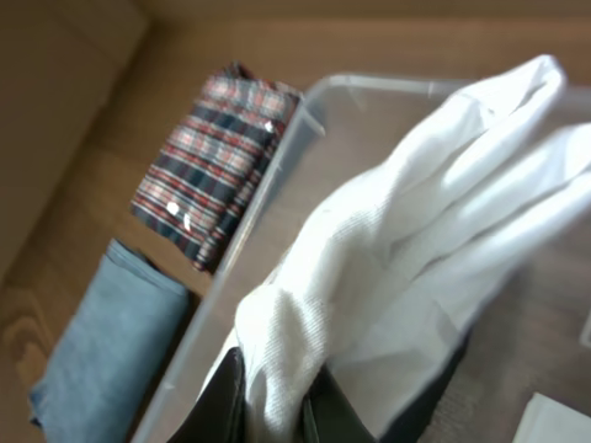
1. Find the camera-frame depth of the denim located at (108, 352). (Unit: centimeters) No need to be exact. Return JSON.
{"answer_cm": 44}
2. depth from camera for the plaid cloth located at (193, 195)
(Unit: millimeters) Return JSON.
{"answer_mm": 443}
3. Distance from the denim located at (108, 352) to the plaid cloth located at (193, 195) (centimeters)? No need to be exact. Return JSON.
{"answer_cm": 20}
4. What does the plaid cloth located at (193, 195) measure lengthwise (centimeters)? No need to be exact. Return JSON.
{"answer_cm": 20}
